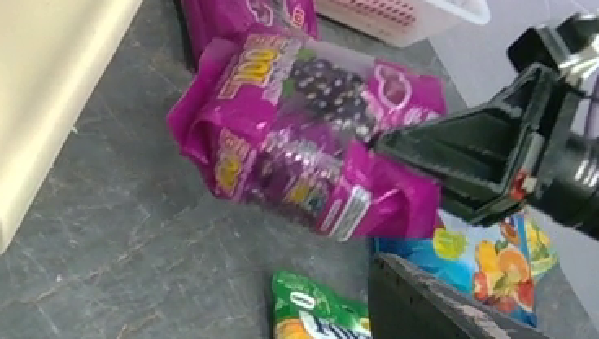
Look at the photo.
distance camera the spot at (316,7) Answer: ~815 mm
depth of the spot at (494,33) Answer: ~973 mm
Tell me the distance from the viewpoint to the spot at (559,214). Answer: ~476 mm
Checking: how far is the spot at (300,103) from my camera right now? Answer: ~450 mm
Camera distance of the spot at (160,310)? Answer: ~495 mm
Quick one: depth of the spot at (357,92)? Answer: ~468 mm
